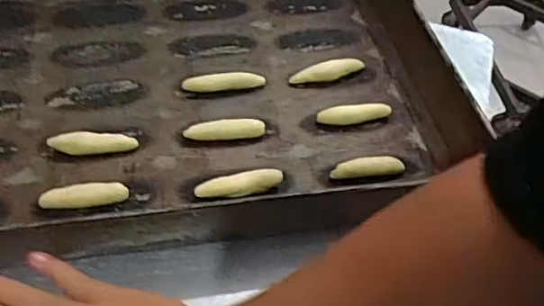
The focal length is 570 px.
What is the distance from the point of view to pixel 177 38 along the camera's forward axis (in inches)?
23.10

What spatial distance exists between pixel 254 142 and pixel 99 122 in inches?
5.46

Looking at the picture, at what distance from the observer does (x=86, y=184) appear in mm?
451

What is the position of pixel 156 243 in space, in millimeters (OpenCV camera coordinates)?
(-85, 66, 419)

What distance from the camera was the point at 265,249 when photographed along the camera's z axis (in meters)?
0.44

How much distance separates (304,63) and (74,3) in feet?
0.83

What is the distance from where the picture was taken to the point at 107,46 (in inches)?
22.76

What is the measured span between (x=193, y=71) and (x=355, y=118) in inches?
6.42

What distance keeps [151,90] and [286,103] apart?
0.420 feet

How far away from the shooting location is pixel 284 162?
495 mm

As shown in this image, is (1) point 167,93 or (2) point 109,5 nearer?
(1) point 167,93

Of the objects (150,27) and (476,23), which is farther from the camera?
(476,23)

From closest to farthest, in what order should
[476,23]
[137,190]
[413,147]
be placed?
[137,190]
[413,147]
[476,23]

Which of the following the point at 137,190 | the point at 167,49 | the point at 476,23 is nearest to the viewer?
the point at 137,190

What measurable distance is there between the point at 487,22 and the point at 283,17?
1606mm

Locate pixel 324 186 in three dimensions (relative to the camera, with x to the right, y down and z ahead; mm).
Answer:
(44, 28, 478)

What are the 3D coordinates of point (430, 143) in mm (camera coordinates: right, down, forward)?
(145, -9, 523)

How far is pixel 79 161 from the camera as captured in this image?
18.78 inches

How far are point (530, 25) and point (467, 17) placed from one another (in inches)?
11.82

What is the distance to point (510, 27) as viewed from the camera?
204.8 cm

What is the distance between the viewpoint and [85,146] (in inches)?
18.73

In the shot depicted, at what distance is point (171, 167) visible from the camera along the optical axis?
1.586 ft

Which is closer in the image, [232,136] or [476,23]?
[232,136]
